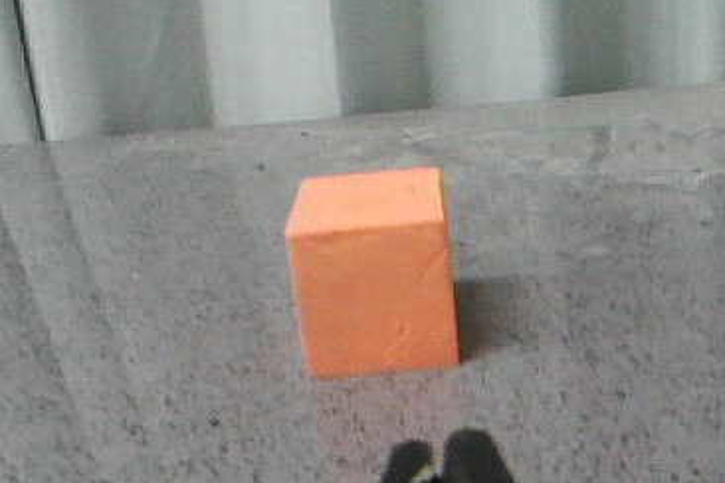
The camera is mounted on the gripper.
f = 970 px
the orange cube measured length: 8.5 centimetres
the orange cube distance from lens: 36.0 centimetres
the orange cube grasp width: 5.9 centimetres
